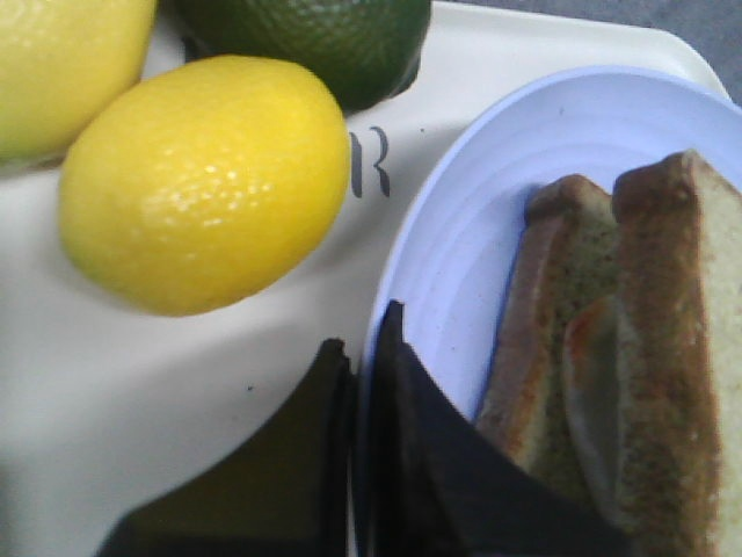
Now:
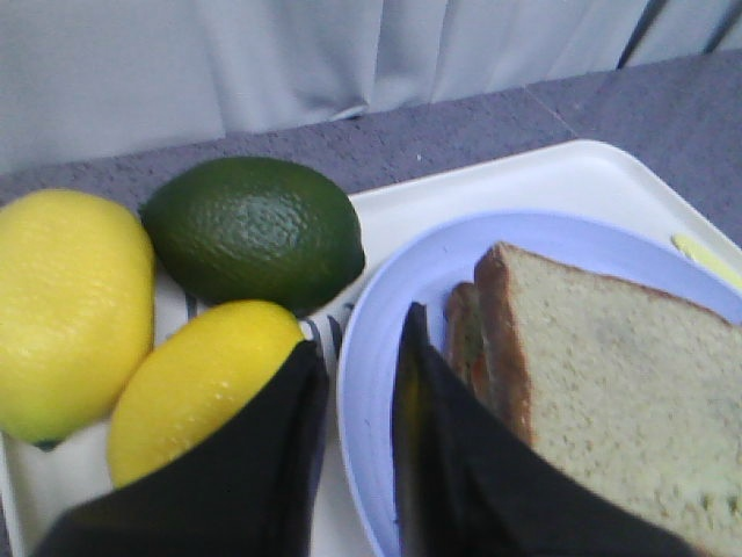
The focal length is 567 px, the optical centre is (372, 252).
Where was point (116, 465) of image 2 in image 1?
[67, 215]
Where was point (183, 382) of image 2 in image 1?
[181, 129]
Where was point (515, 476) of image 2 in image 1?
on the gripper
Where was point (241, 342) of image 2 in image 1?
[268, 102]
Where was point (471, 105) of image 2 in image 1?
out of view
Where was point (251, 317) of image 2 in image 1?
[284, 75]
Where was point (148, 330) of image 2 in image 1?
[140, 52]
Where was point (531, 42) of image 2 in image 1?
out of view
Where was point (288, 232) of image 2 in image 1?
out of view
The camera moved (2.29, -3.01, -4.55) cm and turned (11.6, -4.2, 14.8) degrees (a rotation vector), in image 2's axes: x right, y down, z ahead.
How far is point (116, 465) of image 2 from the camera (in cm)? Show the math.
In image 1: (67, 215)
Lens distortion: small
Without the rotation = (67, 215) rotated by (-11.6, 4.2, -14.8) degrees = (128, 402)
Shift in y = 402 − 465 = -63 px
Pixels from centre = 402 − 252 = 150 px
Depth = (focal length × move down − pixels from centre × move ahead) ÷ shift = (567 × (-3.01) − 150 × (-4.55)) ÷ (-63) = (-1706.67 − (-682.5)) ÷ (-63) = -1024.17 ÷ (-63) = 16.3 cm
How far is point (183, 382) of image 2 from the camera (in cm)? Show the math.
In image 1: (181, 129)
Lens distortion: small
Without the rotation = (181, 129) rotated by (-11.6, 4.2, -14.8) degrees = (219, 291)
Shift in y = 291 − 382 = -91 px
Pixels from centre = 291 − 252 = 39 px
Depth = (focal length × move down − pixels from centre × move ahead) ÷ shift = (567 × (-3.01) − 39 × (-4.55)) ÷ (-91) = (-1706.67 − (-177.45)) ÷ (-91) = -1529.22 ÷ (-91) = 16.8 cm
